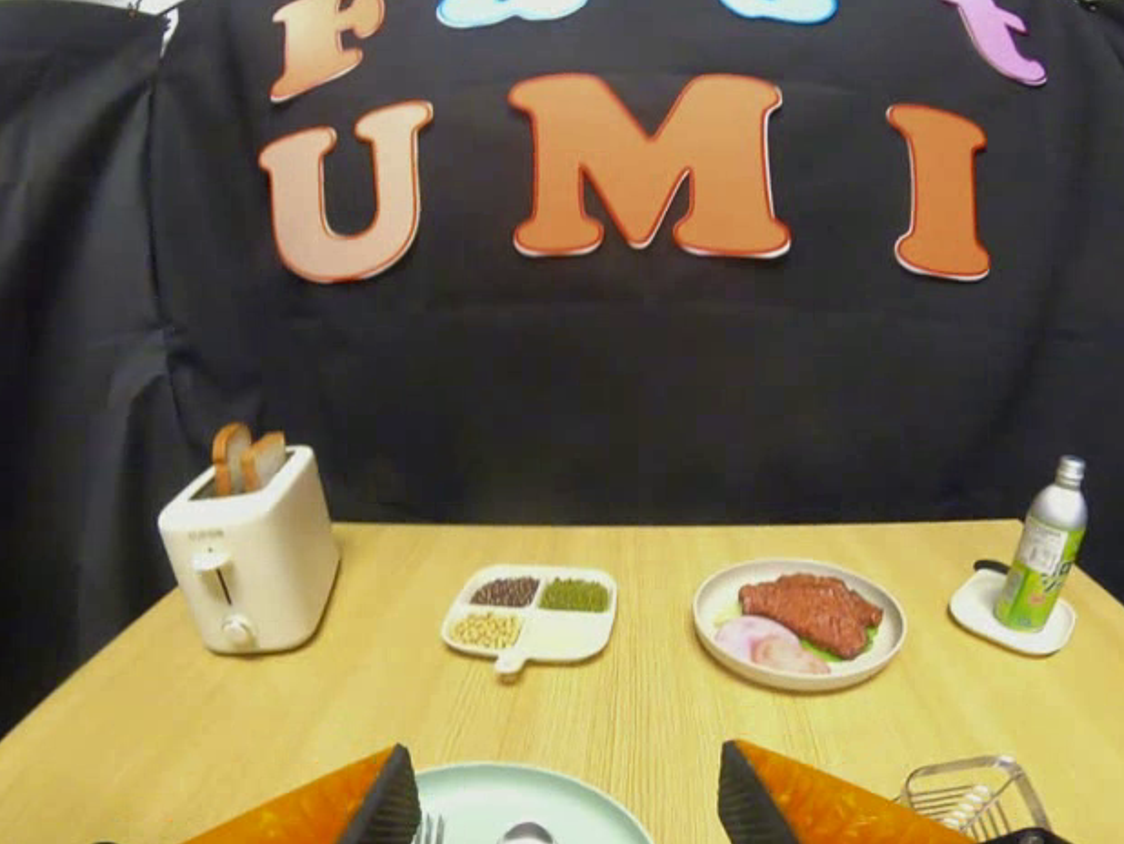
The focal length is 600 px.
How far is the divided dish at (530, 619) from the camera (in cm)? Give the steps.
Actual size ≈ 15.9 cm
Edges: (446, 618), (615, 618)
Size in the image = 615 - 446 = 169 px
Depth = focal length × actual size / size in the image = 600 × 15.9 / 169 = 56.4 cm
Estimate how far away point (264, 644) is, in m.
0.495
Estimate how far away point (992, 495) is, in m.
0.753
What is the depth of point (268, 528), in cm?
46.8
